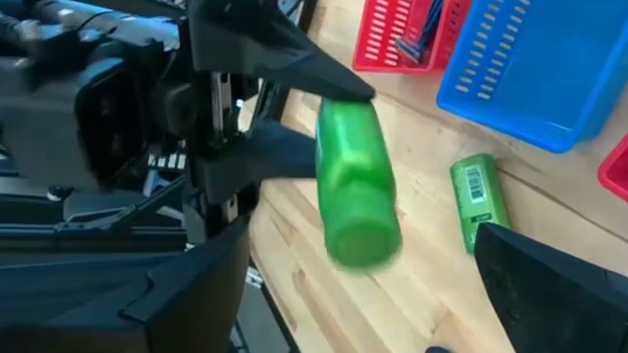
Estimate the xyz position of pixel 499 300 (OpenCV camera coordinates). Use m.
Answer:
(0.046, 0.031, 0.092)

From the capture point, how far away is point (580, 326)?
0.07m

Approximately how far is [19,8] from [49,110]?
0.07 m

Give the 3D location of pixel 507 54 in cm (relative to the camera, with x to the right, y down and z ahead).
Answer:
(15.8, -10.0, 30.2)

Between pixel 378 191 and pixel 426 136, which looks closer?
pixel 378 191

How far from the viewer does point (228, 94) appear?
0.697 feet

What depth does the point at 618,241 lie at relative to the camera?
0.23 meters

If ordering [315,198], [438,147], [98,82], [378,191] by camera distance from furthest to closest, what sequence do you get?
[315,198]
[438,147]
[98,82]
[378,191]

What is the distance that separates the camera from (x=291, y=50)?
176 mm

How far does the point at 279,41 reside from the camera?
17.9cm

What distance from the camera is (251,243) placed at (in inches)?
28.19

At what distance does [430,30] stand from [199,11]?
0.899 ft

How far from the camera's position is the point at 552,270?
0.237 ft

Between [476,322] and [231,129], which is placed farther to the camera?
[476,322]

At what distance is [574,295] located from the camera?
6.7 cm

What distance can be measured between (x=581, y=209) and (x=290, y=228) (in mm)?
416

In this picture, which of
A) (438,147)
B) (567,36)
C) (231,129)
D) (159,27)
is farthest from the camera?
(438,147)

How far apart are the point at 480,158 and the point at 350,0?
0.32m

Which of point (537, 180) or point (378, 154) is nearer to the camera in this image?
point (378, 154)

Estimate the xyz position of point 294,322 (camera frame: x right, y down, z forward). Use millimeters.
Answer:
(-28, 215, 562)

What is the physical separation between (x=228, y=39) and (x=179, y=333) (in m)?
0.14

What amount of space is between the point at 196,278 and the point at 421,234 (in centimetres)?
32.7

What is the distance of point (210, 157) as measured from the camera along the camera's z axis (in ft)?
0.68
